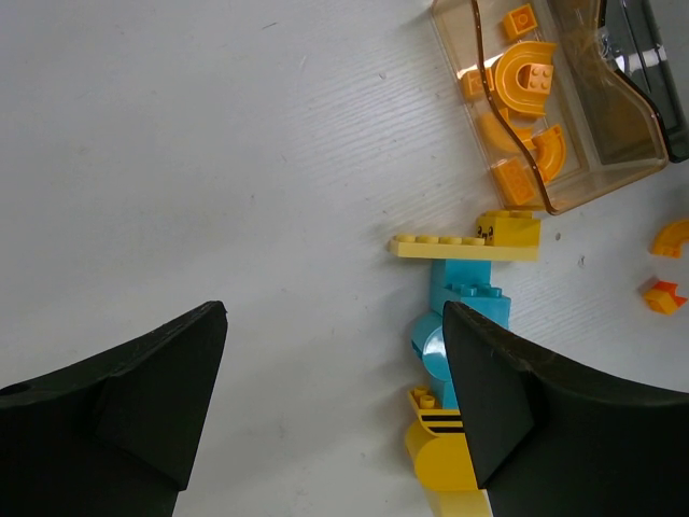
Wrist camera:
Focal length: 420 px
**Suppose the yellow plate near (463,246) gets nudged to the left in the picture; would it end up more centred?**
yes

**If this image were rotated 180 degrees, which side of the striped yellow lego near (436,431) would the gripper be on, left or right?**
right

